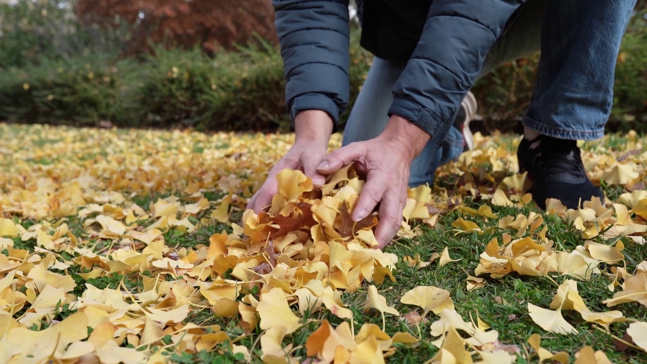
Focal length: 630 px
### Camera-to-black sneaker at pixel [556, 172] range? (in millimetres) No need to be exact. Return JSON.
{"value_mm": 1054}

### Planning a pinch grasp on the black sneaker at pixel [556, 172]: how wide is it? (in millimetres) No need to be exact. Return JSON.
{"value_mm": 114}

